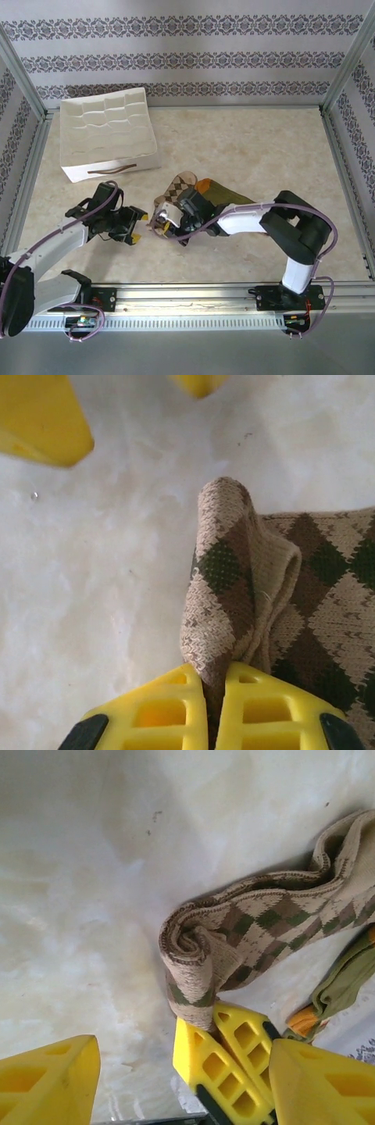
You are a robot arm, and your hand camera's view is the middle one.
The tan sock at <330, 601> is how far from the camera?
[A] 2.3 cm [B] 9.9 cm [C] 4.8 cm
[B] 9.9 cm
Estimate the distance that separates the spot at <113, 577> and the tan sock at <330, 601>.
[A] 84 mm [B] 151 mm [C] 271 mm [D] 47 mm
[A] 84 mm
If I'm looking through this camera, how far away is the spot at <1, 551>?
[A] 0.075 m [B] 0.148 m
[B] 0.148 m
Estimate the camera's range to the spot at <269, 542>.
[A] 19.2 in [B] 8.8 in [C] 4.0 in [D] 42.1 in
[C] 4.0 in
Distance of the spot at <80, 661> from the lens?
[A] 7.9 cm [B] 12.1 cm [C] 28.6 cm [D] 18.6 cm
[B] 12.1 cm
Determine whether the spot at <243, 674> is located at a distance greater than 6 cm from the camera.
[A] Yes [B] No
[A] Yes
